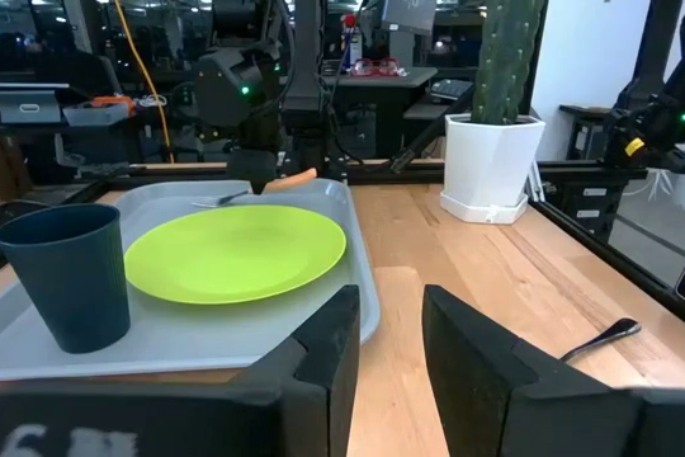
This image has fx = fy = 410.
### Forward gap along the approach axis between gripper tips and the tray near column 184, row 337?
205 mm

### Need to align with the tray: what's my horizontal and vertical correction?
left: 156 mm / down: 150 mm

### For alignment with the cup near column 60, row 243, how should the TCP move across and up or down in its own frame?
left: 215 mm / down: 49 mm

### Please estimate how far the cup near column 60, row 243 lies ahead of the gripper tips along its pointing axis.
168 mm

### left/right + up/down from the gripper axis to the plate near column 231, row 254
left: 155 mm / down: 136 mm

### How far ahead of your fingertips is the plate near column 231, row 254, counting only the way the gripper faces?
353 mm

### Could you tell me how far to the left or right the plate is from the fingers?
left: 155 mm

